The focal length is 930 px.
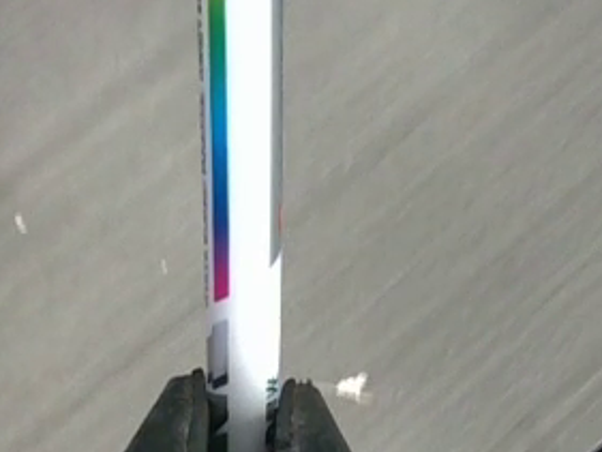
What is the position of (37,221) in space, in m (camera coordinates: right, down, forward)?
(-0.077, -0.001, 0.266)

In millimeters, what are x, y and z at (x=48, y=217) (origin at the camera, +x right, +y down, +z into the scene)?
(-74, -2, 267)

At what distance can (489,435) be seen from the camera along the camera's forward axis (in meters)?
0.351

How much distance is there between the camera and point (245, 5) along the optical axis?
11.0cm

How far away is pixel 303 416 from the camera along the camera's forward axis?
121 millimetres

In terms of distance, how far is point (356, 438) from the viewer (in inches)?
12.88

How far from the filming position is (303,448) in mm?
108

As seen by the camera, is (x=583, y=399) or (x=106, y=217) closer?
(x=106, y=217)

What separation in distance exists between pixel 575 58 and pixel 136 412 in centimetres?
19.0

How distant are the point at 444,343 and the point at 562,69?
0.338ft

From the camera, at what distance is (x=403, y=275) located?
1.049ft

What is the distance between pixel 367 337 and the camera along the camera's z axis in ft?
1.049

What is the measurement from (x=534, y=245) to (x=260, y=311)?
0.234 m

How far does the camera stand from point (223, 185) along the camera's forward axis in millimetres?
116

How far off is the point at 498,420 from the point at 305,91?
150 mm

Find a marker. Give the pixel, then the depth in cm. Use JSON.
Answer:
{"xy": [241, 93], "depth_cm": 11.3}
